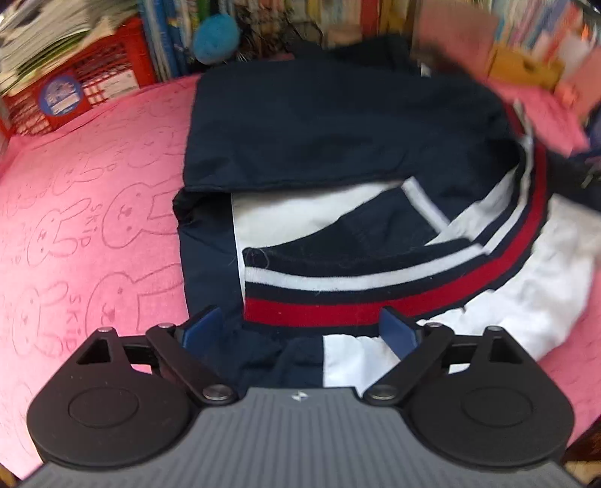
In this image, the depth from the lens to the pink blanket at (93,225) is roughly 19.8 centimeters.
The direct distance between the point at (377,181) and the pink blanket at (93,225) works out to 24.5 centimeters.
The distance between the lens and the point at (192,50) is 31.8 centimeters.
